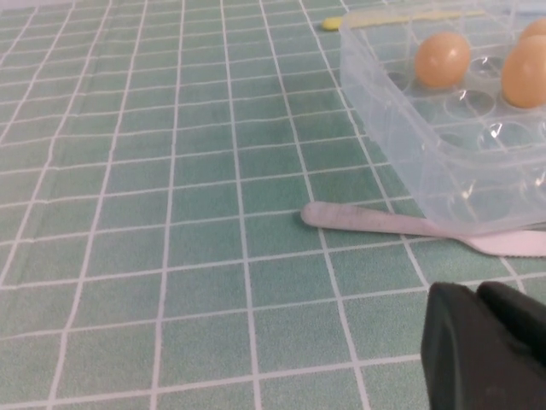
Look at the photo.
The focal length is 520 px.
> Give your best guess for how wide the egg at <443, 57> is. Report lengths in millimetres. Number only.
43
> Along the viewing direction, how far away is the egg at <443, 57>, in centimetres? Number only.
42
